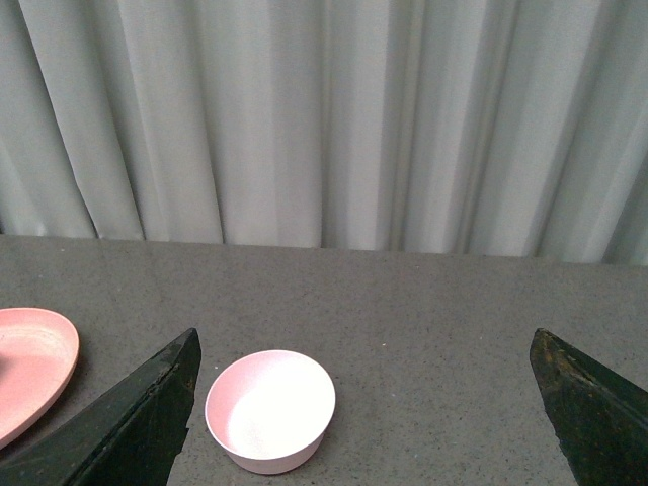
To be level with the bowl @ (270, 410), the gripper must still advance 21 centimeters.
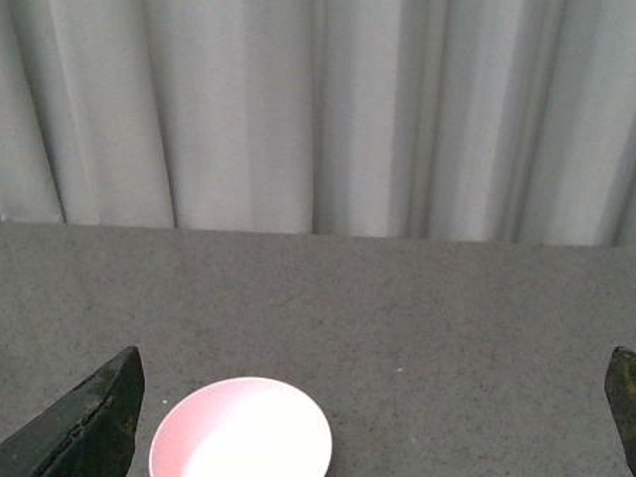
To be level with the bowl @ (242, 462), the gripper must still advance 21 centimeters.
